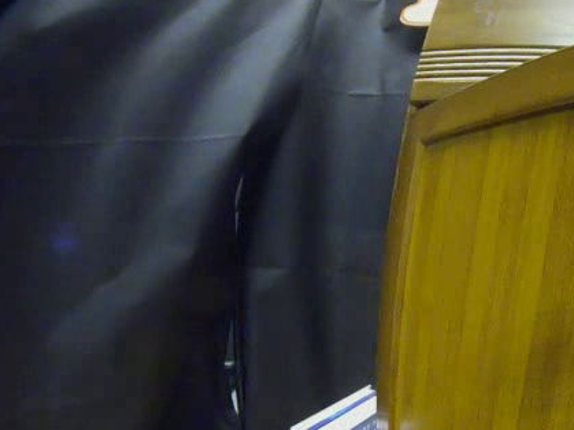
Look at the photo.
Operator: Say the depth of pixel 256,56. (Unit: metres) Roughly is fine.
Robot: 0.70 m or so.
Operator: Quick one: pixel 367,303 nearer the lens than pixel 432,99?
Robot: no
Operator: From this vantage point, how far off is pixel 170,329 in metres? Roughly is fine.
Robot: Approximately 0.61 m.
